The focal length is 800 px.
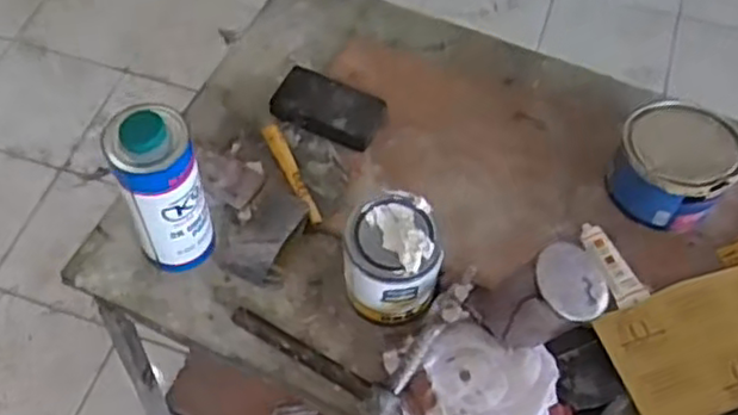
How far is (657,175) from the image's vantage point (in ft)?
3.02

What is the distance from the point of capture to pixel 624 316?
88.4 cm

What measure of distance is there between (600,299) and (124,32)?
5.865 ft

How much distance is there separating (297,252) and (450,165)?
9.02 inches

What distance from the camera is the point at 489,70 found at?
1.18 m

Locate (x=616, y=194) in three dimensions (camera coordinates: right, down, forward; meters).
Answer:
(0.299, -0.015, 0.992)

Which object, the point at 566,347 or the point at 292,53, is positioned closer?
the point at 566,347

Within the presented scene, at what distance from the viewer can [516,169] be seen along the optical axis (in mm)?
1007

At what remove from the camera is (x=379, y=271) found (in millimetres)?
775

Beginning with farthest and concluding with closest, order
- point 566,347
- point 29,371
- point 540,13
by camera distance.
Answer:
point 540,13
point 29,371
point 566,347

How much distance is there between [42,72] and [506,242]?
1.62 metres

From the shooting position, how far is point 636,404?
0.84m

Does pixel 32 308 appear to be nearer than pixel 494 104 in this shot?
No

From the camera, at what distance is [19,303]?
1637 millimetres

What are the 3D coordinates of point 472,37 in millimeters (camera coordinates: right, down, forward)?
(148, -244, 1170)

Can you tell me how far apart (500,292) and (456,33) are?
0.46m

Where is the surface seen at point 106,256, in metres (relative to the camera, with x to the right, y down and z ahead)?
(-0.312, 0.059, 0.935)

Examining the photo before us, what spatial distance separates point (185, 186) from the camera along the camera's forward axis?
32.31 inches

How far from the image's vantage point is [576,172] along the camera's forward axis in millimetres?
1017

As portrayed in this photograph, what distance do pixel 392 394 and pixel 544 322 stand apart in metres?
0.17

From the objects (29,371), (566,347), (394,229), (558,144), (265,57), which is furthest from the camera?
(29,371)

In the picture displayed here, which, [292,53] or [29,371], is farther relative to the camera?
[29,371]

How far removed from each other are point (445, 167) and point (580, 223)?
17.8cm
